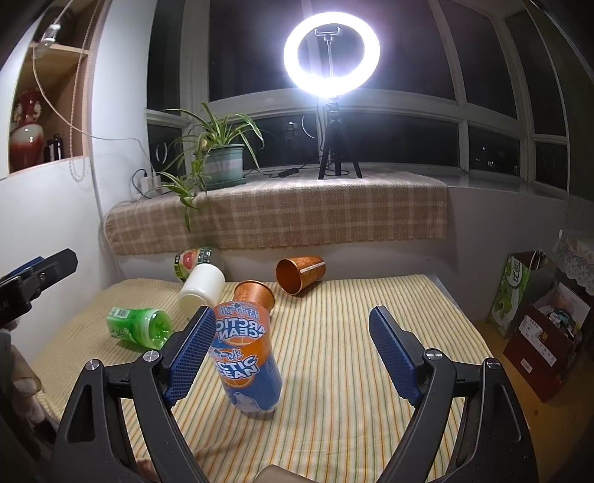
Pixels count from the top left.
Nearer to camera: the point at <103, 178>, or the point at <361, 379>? the point at <361, 379>
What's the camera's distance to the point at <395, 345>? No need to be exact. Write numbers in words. eight centimetres
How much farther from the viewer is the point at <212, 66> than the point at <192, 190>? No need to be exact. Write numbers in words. fifty-one centimetres
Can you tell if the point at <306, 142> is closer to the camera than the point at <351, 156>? nope
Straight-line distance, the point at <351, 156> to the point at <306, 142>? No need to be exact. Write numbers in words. seventy-one centimetres
